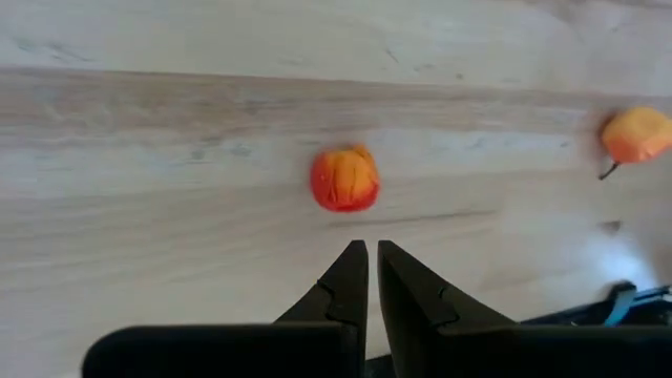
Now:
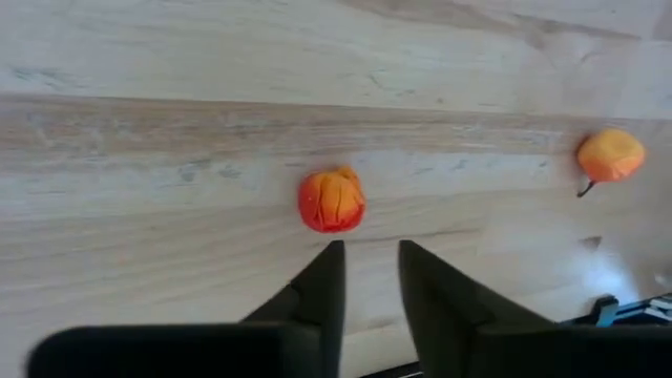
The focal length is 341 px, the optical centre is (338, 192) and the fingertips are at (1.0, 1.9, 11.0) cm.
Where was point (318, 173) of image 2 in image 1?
[332, 152]
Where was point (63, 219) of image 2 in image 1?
[73, 197]
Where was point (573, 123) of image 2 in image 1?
[598, 101]
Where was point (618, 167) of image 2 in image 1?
[646, 147]
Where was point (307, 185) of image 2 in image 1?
[321, 164]
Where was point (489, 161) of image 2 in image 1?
[508, 140]
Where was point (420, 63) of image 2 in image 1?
[440, 36]
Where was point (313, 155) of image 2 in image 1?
[327, 133]
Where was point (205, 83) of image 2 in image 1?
[214, 57]
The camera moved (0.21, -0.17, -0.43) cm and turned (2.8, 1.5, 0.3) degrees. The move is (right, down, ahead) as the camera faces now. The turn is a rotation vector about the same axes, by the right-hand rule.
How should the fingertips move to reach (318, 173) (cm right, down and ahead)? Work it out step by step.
In image 1: (332, 152)
Lens distortion: small
Corrected for the turn = (332, 152) rotated by (-2.8, -1.5, -0.3) degrees = (323, 169)
Disparity in x = 323 - 318 = 5 px, too small to triangulate
Depth by eye ≈ 15.1 cm
Right of the camera = (x - centre x) × depth / focal length = (318 - 338) × 15.1 / 341 = -0.9 cm
Down from the camera = (y - centre y) × depth / focal length = (173 - 192) × 15.1 / 341 = -0.8 cm
Offset = (right, down, depth) - fingertips = (-0.9, -0.8, 15.1) - (1.0, 1.9, 11.0) = (-1.9, -2.7, 4.1) cm
Between the fingers? no
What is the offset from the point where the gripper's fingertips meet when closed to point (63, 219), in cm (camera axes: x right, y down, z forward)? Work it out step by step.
In image 1: (73, 197)
Lens distortion: small
Corrected for the turn = (73, 197) rotated by (-2.8, -1.5, -0.3) degrees = (58, 215)
Disparity in x = 58 - 63 = -5 px, too small to triangulate
Depth by eye ≈ 12.8 cm
Right of the camera ≈ -10.5 cm
Down from the camera ≈ 1.0 cm
Offset = (right, down, depth) - fingertips = (-10.5, 1.0, 12.8) - (1.0, 1.9, 11.0) = (-11.5, -0.9, 1.8) cm
Between the fingers? no
